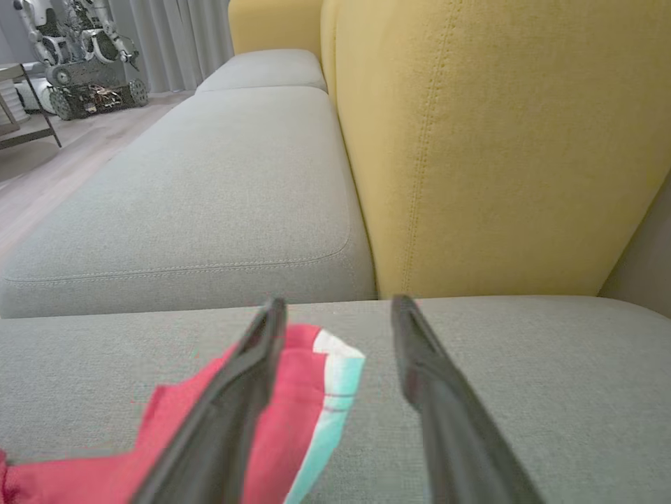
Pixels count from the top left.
From the surface at (623,26), how far is the surface at (0,365)?
(A) 60.1 cm
(B) 17.2 cm
(C) 32.2 cm

(A)

Does the surface at (494,227) fall at a range of less than 50 cm from the camera?
(A) Yes
(B) No

(A)

distance camera the surface at (592,306)
(A) 7.6 cm
(B) 34.7 cm
(C) 74.2 cm
(D) 16.2 cm

(B)

Work out how far the surface at (377,161) is from the surface at (250,82).
(A) 54.4 cm
(B) 114.7 cm

(B)

